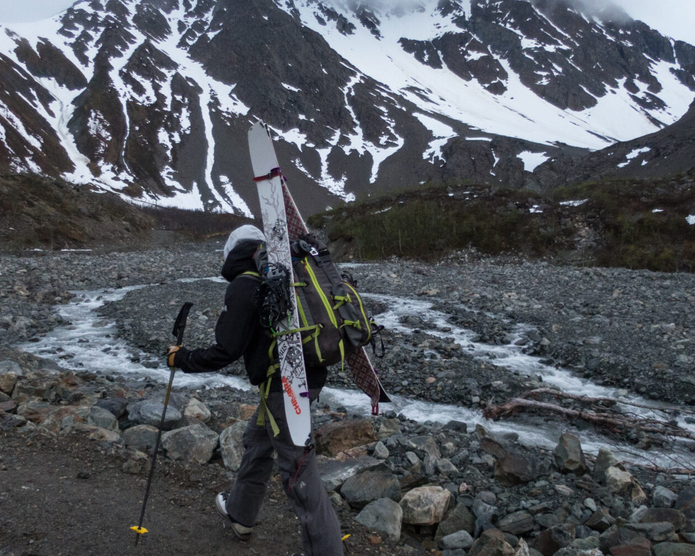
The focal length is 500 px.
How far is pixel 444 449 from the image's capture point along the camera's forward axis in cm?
610

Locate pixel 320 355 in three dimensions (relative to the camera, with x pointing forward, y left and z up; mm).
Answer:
(3309, 183, -518)

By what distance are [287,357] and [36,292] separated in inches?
759

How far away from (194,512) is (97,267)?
27.5 meters

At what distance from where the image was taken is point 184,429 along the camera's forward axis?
5.39 m

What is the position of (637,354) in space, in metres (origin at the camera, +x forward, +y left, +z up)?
(11.36, -6.34, -1.67)

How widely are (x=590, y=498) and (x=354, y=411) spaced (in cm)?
455

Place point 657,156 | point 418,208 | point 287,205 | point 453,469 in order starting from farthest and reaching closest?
point 657,156
point 418,208
point 453,469
point 287,205

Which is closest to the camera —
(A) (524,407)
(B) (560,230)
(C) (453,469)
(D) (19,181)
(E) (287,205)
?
(E) (287,205)

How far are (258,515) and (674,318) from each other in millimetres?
13799

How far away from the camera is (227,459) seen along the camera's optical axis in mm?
5184

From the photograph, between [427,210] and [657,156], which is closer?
[427,210]

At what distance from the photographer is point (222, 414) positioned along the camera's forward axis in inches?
270

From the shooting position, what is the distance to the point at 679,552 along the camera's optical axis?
13.2 ft

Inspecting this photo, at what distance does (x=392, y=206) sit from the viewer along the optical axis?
163 ft

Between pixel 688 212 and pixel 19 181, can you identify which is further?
pixel 19 181

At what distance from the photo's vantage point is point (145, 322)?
14553 mm

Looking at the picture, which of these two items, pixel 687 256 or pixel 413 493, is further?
pixel 687 256

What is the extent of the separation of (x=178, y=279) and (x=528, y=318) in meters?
17.3

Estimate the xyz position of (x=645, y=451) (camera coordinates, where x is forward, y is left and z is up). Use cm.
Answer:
(752, -430, -251)

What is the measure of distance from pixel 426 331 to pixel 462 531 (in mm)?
10049

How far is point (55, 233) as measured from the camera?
50661 millimetres

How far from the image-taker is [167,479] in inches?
187
